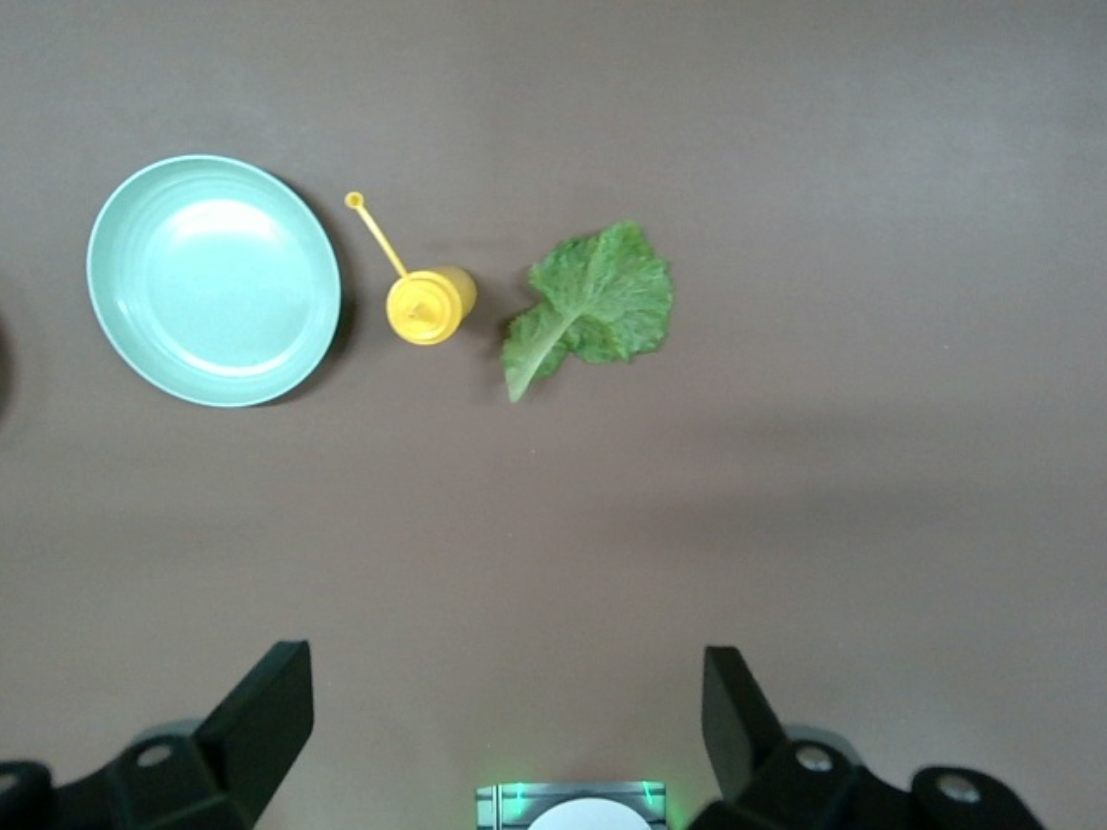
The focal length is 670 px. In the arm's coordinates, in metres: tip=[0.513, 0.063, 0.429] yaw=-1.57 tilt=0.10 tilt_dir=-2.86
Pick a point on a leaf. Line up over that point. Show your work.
Leaf: at (606, 286)
Where the gripper would land: (526, 391)
Error right in the image ≈ 0.067 m
Error up in the image ≈ 0.083 m
Image right, in the arm's axes = (cos(yaw), sin(yaw)) = (cos(-1.57), sin(-1.57)) = (0.001, -1.000)
Image up, in the arm's axes = (-sin(yaw), cos(yaw)) = (1.000, 0.001)
Move = error right × image right + error up × image up = 0.067 × (0.001, -1.000) + 0.083 × (1.000, 0.001) = (0.083, -0.067) m
New position = tip + move = (0.513, 0.063) + (0.083, -0.067) = (0.596, -0.004) m
Length of the move = √(0.083² + (-0.067)²) = 0.107 m
Lined up before the move (within 0.02 m)? 0.107 ≥ 0.02, so no
